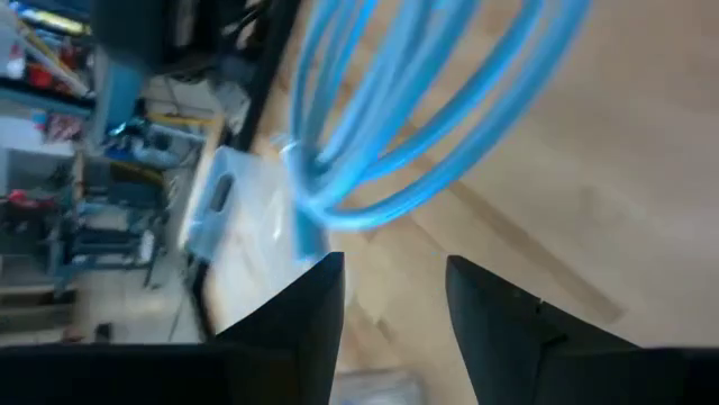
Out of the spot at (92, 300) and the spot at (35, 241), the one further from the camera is the spot at (92, 300).
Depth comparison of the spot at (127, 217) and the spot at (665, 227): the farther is the spot at (127, 217).
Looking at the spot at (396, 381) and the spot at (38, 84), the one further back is the spot at (38, 84).
